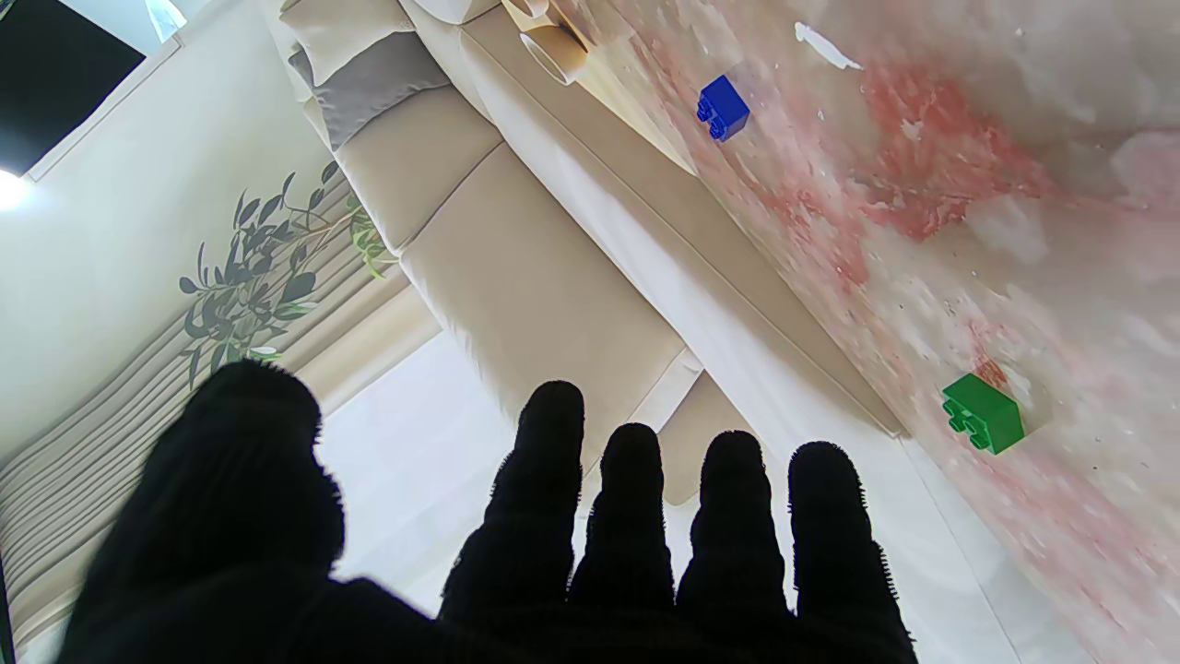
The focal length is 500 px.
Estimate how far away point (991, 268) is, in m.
0.22
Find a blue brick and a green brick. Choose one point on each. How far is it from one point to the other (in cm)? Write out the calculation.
Blue brick: pixel (724, 108), depth ≈ 34.4 cm
Green brick: pixel (982, 410), depth ≈ 27.9 cm
Gap across the image ≈ 23.5 cm
Depth gap = 34.4 - 27.9 = 6.5 cm
Straight-line distance = √(gap across the image² + depth gap²) = √(23.5² + 6.5²) = 24.4 cm
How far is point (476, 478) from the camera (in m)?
0.58
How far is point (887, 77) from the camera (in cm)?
19.9
